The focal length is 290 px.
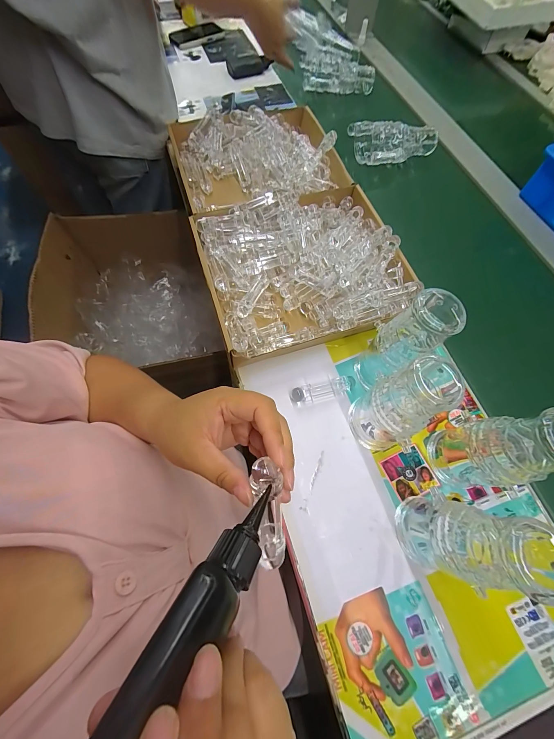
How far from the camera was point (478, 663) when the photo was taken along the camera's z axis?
0.321 metres

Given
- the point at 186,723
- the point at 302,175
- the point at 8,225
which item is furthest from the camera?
the point at 8,225

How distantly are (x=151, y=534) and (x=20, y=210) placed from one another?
2035 millimetres

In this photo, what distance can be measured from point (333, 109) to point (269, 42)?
8.87 inches

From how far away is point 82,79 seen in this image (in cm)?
51.1

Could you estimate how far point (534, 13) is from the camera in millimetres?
821

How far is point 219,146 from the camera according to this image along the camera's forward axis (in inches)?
23.60

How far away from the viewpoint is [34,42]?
46.4 cm

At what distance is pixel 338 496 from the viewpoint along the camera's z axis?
38.0 centimetres

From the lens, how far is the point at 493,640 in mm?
330

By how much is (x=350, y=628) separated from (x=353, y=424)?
0.766ft

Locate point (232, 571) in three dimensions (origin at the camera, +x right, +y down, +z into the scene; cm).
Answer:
(-2.3, 10.1, 14.5)

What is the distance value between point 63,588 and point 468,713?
0.418 metres

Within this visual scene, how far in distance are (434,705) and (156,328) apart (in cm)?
81.7

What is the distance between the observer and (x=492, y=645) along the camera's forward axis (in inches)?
12.93

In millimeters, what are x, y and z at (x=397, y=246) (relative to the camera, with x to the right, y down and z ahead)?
(192, -196, 461)

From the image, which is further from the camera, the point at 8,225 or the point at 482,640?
the point at 8,225

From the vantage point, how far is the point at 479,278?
2.065 feet

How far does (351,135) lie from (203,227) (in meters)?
0.461

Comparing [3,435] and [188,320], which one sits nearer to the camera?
[3,435]

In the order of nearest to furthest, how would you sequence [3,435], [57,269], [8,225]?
[3,435] < [57,269] < [8,225]

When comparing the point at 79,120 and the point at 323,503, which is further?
the point at 79,120

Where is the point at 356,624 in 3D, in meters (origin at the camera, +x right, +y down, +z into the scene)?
(0.090, 0.290, 0.327)
